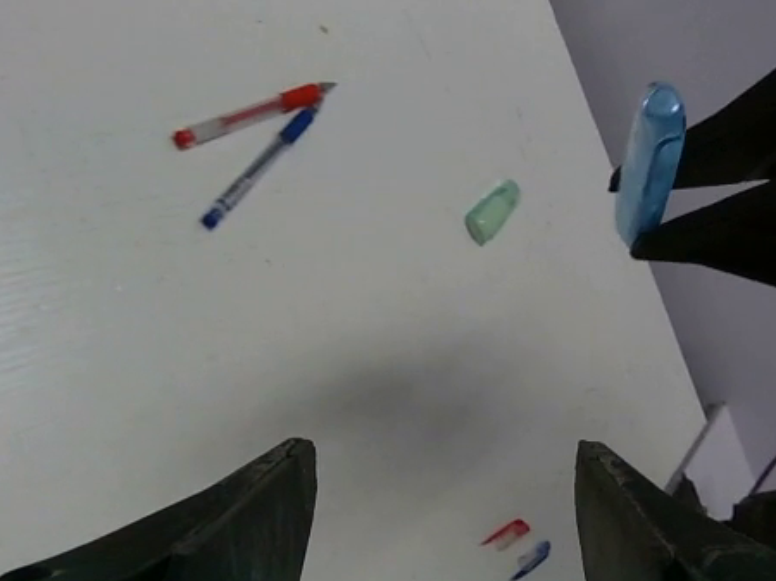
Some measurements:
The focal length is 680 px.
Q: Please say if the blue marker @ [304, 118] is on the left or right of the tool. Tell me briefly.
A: To line up with the blue marker @ [304, 118], the gripper must shift left.
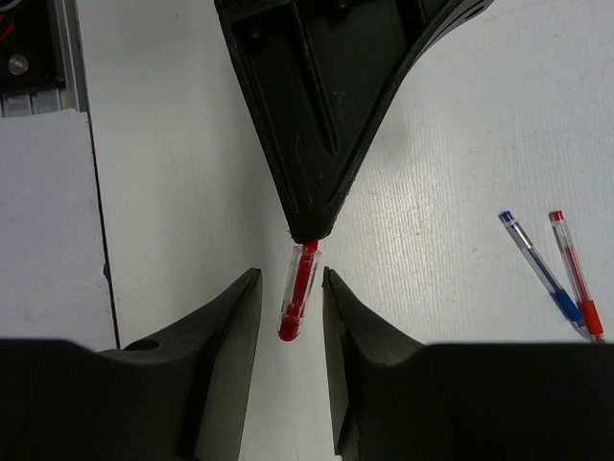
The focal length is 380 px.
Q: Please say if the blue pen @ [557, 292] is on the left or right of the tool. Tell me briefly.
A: To line up with the blue pen @ [557, 292], the gripper must shift right.
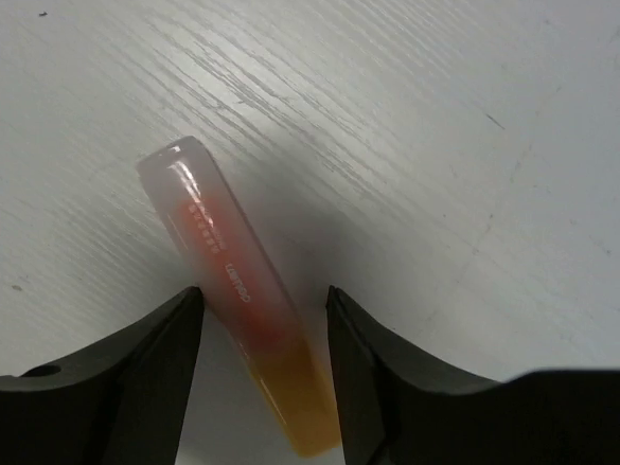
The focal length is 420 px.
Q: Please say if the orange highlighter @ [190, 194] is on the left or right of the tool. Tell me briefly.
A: To line up with the orange highlighter @ [190, 194], the gripper must shift left.
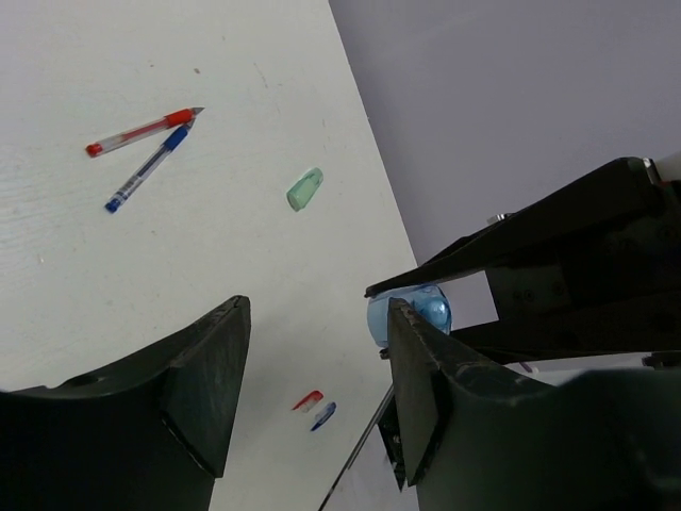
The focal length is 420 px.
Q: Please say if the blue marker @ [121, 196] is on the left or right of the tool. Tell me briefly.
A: To line up with the blue marker @ [121, 196], the gripper must shift left.
